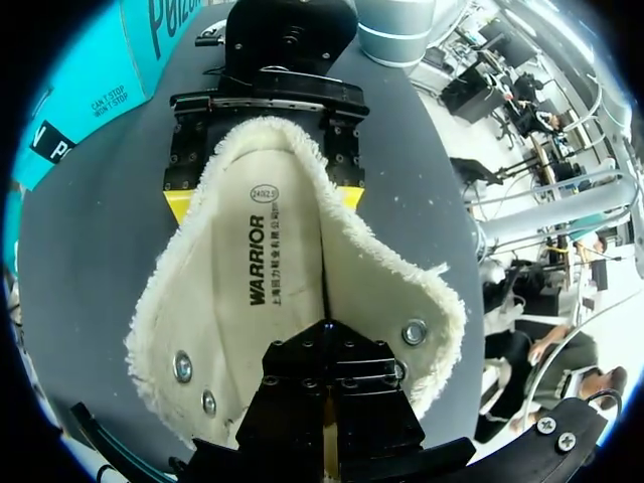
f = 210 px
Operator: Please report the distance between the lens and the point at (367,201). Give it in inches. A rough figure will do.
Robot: Around 7 inches
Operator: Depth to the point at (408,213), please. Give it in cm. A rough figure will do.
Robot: Around 18 centimeters
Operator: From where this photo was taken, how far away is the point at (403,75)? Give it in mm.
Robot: Around 237 millimeters
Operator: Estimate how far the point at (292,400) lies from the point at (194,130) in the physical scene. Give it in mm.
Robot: Around 142 millimeters
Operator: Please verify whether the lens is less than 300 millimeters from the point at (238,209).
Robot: Yes
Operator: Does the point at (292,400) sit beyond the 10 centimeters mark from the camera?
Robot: No
